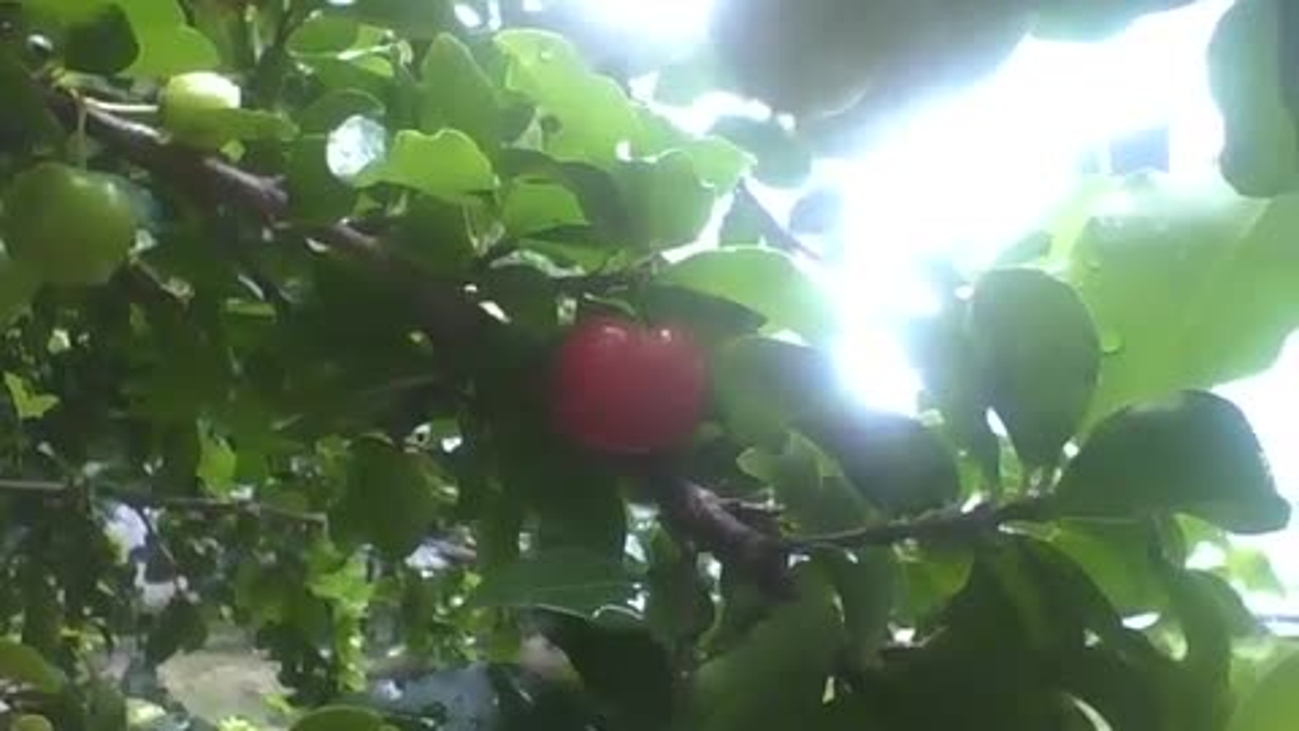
Tell me how far into the scene the yellow-green fruit near <198, 109> sits, measured from the camera. In cm, please. 48 cm.
Give me the range from the camera to the thin twig near <929, 526>. In cm, please. 43 cm.
the depth at the green leaf near <1175, 467> (cm)? 40 cm.
Please tell me the depth of the red cherry near <629, 385> as seen from the camera. In cm, please. 44 cm.
What's the depth of the spot at pixel <363, 320> in this frame (cm)? 48 cm.
